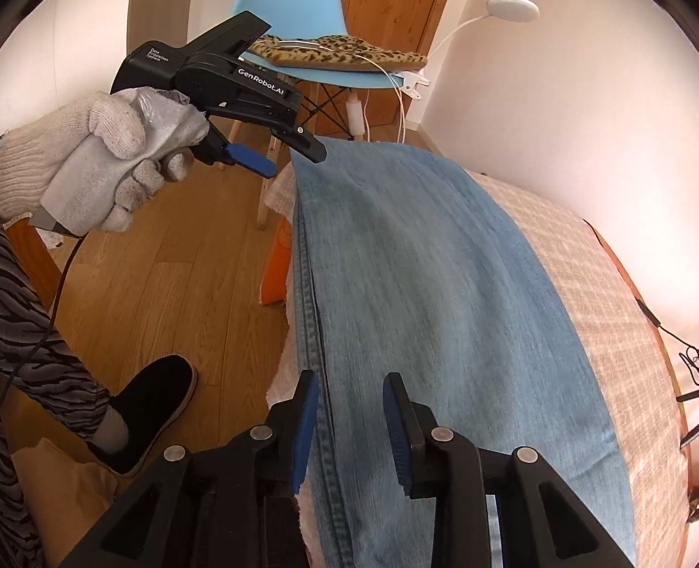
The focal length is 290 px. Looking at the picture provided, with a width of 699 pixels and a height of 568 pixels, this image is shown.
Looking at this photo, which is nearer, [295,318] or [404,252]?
[295,318]

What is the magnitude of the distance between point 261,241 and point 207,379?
14.54 inches

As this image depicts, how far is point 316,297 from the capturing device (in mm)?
181

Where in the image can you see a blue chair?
(307, 34)

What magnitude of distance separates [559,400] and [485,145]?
1.046 m

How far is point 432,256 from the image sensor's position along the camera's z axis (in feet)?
0.746

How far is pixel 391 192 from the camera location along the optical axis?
27.6 cm

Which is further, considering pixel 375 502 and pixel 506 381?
pixel 506 381

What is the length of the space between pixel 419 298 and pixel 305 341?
85 mm

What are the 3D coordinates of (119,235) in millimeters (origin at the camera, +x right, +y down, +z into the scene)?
(-664, -152, 632)

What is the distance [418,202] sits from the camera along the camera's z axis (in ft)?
0.898

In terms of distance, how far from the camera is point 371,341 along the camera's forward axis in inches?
6.64

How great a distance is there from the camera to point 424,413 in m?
0.085

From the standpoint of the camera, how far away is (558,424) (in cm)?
15.1

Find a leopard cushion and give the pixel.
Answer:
[344, 50]

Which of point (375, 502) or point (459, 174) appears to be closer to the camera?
point (375, 502)

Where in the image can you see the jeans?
[438,306]

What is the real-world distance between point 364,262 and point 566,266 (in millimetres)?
273

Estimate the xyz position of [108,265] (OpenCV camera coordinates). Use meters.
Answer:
(-0.635, -0.062, 0.566)

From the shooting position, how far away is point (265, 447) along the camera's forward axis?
6.8 cm
